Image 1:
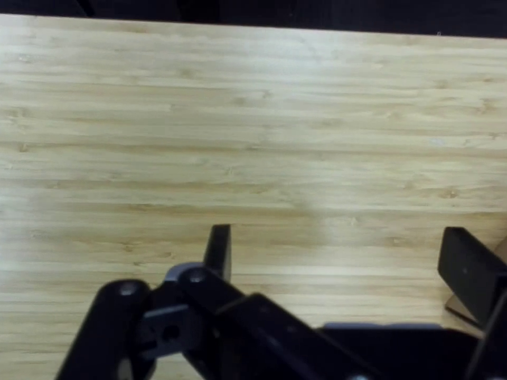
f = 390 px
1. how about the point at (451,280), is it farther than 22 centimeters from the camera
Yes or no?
No
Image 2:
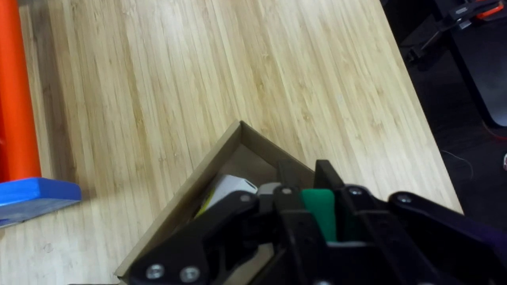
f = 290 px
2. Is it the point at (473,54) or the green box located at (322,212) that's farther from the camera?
point at (473,54)
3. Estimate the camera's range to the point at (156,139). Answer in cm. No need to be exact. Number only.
30
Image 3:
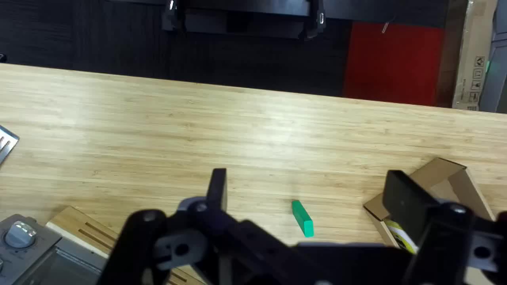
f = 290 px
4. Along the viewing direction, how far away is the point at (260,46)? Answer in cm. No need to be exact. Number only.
133
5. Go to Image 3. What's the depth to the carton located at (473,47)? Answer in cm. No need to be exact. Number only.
127
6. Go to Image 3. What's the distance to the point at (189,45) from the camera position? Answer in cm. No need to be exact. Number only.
130
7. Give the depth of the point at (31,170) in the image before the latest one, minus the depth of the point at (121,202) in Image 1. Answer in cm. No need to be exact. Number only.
-8
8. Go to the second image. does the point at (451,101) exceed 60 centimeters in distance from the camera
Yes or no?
Yes
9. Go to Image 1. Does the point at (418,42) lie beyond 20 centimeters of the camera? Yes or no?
Yes
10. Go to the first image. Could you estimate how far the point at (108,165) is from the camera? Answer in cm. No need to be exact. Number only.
30
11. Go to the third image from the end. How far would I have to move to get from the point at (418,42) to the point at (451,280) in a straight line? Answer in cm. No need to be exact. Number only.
23
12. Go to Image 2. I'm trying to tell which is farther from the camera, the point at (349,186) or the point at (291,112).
point at (291,112)
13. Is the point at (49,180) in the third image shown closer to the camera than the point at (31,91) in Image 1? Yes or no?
No
